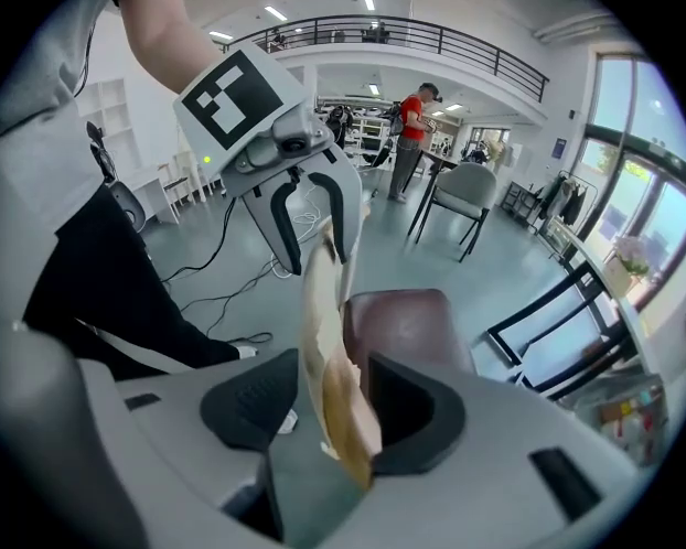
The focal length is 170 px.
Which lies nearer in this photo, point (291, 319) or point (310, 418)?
point (310, 418)

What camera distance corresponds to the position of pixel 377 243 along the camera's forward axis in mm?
1384

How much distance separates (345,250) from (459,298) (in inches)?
49.90

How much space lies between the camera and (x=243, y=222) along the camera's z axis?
4.619 feet

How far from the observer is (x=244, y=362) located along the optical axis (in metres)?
0.066

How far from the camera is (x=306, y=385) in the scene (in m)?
0.624

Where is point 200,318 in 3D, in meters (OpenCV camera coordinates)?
(-0.847, 0.265, 0.782)

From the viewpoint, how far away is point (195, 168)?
1.457 m

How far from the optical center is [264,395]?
6.2cm

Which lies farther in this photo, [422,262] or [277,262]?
[422,262]

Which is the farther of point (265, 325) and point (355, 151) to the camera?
point (355, 151)

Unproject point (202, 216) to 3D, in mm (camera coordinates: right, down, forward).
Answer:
(-1609, -666, 1486)

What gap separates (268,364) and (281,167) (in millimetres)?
138

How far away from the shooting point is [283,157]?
0.351 ft

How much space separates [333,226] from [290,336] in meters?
0.776

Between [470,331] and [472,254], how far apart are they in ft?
3.029

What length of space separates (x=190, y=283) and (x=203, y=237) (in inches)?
23.04

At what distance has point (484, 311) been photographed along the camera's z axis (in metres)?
1.014

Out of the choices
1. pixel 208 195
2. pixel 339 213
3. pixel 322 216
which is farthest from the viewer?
pixel 208 195

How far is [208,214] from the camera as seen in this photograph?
152.3 cm

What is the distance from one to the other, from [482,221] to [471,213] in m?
0.157

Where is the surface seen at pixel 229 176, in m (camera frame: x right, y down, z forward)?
(-0.094, -0.082, 0.109)

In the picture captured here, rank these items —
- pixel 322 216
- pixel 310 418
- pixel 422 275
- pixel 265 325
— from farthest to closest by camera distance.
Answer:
pixel 322 216 → pixel 422 275 → pixel 265 325 → pixel 310 418
